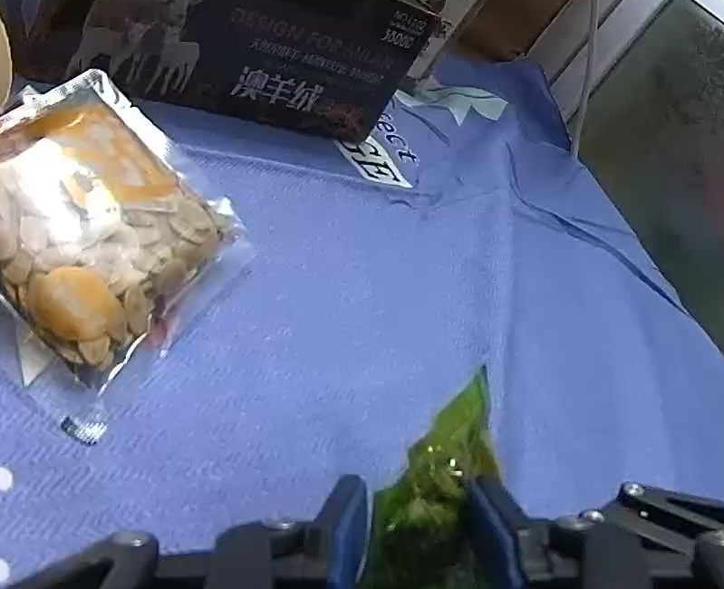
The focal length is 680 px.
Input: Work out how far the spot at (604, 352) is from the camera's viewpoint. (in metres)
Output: Maybe 0.351 metres.
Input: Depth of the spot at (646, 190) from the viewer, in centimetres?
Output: I'd estimate 65.0 centimetres.
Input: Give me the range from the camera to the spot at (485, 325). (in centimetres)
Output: Roughly 29.0 centimetres.
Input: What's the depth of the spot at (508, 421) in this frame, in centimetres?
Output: It's about 25.2 centimetres away.
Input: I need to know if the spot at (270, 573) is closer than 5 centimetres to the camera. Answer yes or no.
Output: no
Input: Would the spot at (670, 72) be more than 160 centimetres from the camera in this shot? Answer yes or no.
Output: no
